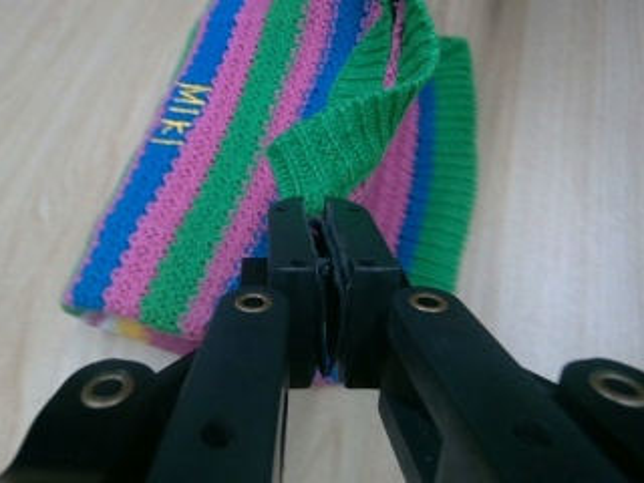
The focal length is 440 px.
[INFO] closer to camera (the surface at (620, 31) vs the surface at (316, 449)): The surface at (316, 449)
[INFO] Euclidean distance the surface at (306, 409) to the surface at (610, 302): 4.1 in
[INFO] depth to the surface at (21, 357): 6.4 in
